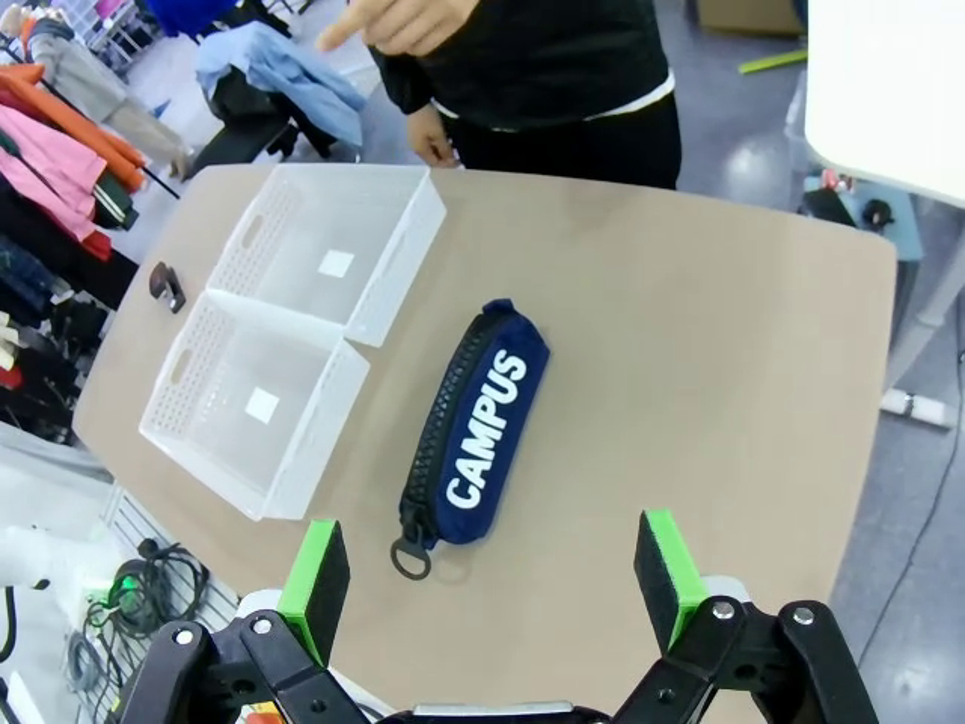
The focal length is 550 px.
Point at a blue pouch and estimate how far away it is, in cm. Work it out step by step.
Position in the image: (498, 365)
Endpoints: (423, 578), (514, 309)
Size in the image = sqrt((514 - 423)^2 + (578 - 309)^2) = 284 px
Physical size: about 24.9 cm
Distance from the camera = focal length * physical size / size in the image = 550 * 24.9 / 284 = 48.2 cm
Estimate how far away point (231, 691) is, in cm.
8.4
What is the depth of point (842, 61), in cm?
53.0
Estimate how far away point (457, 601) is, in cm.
47.5
